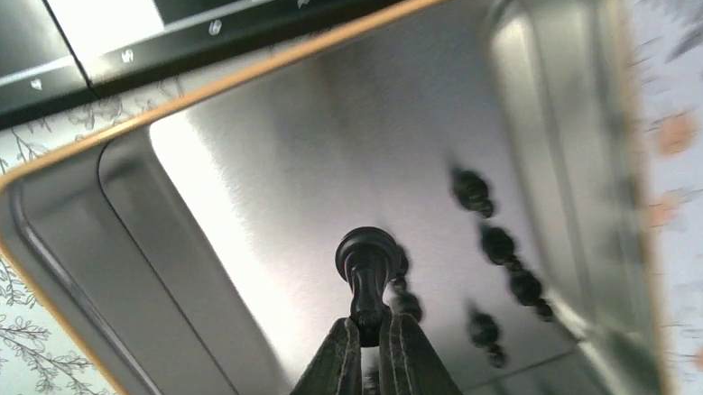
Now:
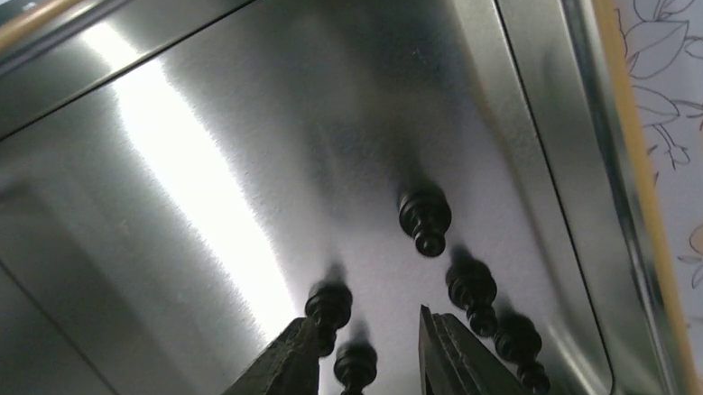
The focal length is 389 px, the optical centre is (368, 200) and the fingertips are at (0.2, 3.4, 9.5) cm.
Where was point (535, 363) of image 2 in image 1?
[541, 299]
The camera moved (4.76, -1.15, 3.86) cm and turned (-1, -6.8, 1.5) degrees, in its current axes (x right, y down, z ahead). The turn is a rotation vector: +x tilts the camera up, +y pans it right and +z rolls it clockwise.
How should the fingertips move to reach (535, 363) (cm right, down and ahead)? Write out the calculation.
Match in image 1: (541, 299)
Lens distortion: small
Without the rotation = (541, 299) rotated by (1, 6.8, -1.5) degrees = (601, 292)
Disparity in y = 292 − 363 = -71 px
Pixels from centre = 292 − 200 = 92 px
Depth = (focal length × move down − pixels from centre × move ahead) / disparity = (389 × (-1.15) − 92 × 3.86) / (-71) = (-447.35 − 355.12) / (-71) = -802.47 / (-71) = 11.3 cm
Right of the camera = (x − centre x) × depth / focal length = (535 − 368) × 11.3 / 389 = 4.9 cm
Down from the camera = (y − centre y) × depth / focal length = (363 − 200) × 11.3 / 389 = 4.7 cm
From the fingertips = (right, down, depth) − fingertips = (4.9, 4.7, 11.3) − (0.2, 3.4, 9.5) = (4.7, 1.3, 1.8) cm
Would closing now pinch that exact spot? no
